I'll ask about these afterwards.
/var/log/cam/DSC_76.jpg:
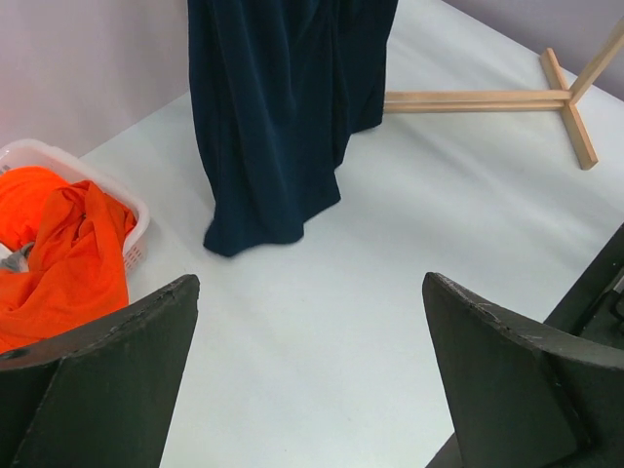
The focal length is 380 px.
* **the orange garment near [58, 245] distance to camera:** 422 millimeters
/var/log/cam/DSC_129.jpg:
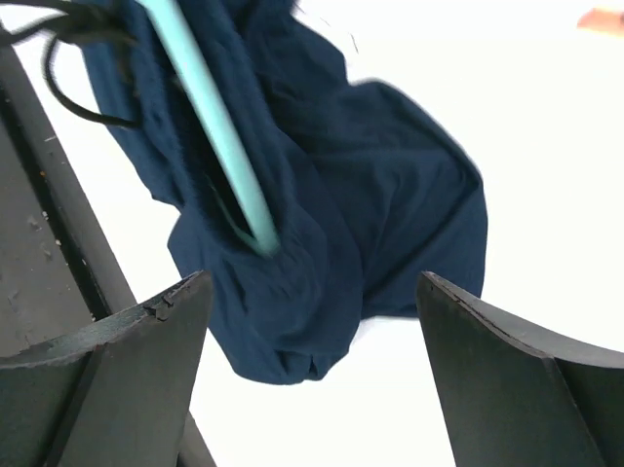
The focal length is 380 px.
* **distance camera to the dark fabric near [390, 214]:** 324 millimeters
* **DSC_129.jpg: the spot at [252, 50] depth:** 340 millimeters
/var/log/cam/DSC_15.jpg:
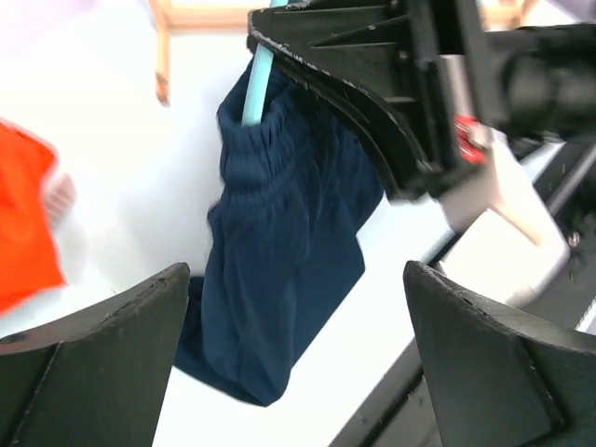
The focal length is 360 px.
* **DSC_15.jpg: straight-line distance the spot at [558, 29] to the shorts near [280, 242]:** 179 millimeters
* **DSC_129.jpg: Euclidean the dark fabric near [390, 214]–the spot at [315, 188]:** 73 millimeters
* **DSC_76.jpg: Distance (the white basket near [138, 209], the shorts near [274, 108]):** 215 millimeters
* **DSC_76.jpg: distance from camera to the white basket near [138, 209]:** 484 millimeters
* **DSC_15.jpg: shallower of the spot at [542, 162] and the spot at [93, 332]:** the spot at [93, 332]
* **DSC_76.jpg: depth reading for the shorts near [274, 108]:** 461 millimeters
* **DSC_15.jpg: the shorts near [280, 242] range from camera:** 225 millimeters
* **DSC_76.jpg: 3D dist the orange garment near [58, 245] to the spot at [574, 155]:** 772 millimeters
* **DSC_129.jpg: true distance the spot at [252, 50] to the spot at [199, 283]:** 276 millimeters
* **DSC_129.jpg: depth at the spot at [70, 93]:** 357 millimeters
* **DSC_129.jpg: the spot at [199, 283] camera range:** 135 millimeters
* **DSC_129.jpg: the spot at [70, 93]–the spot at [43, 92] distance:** 25 millimeters
